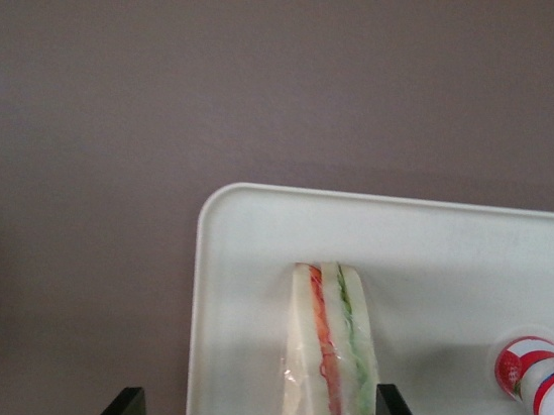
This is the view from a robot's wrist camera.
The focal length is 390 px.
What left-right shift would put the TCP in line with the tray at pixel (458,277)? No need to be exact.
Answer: Right: 6 in
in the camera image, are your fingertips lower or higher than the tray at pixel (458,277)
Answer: Lower
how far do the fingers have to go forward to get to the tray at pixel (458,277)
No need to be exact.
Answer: 5 in
